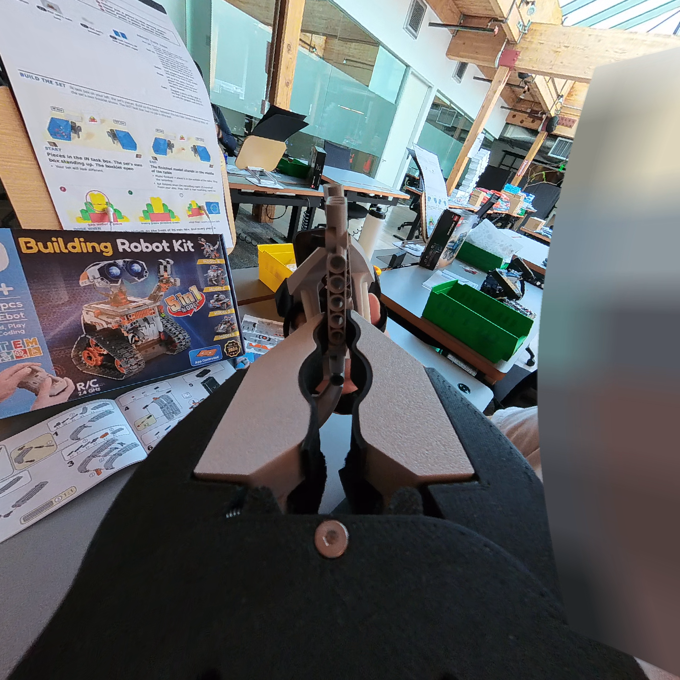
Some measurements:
Q: What is the distance between the camera and the yellow bin at (274,265)?
A: Approx. 774 millimeters.
Q: What is the distance between the camera and the open instruction booklet at (73,449)?
A: Approx. 354 millimeters.
Q: What is the distance between the camera and the green bin at (474,323)?
A: Approx. 821 millimeters.
